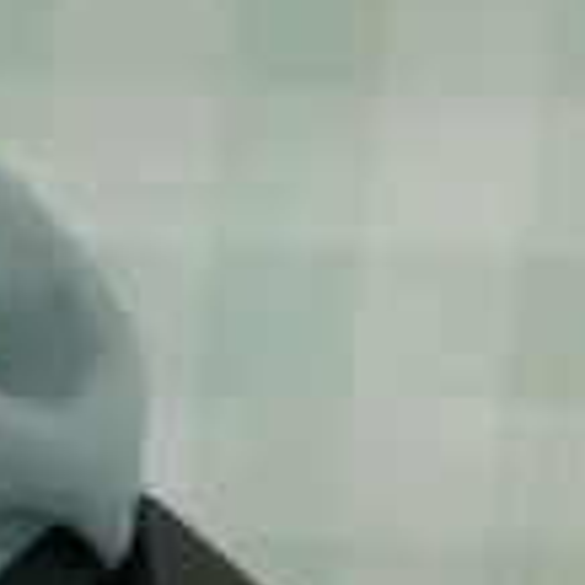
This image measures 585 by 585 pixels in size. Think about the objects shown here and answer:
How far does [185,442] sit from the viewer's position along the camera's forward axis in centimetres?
30.8

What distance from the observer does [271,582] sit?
320mm

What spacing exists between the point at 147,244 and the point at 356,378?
0.210ft

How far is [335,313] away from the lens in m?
0.312

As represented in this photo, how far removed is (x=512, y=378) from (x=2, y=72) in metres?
0.151

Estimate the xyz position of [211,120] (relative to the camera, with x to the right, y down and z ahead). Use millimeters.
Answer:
(-19, -41, 296)

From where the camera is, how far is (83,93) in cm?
28.6

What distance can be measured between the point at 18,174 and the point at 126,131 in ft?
0.090

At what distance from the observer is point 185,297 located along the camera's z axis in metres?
0.301

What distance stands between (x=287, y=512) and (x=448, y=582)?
1.90 inches

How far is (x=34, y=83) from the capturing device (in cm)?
28.3

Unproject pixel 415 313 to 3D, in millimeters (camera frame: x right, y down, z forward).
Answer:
(31, 5, 318)

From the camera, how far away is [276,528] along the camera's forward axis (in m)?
0.318

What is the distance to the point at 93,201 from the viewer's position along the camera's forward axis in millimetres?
291

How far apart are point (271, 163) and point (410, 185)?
36 mm

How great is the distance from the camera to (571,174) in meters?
0.322

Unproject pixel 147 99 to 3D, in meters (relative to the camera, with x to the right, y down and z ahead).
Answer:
(-0.034, -0.046, 0.291)

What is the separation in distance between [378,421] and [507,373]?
0.036m
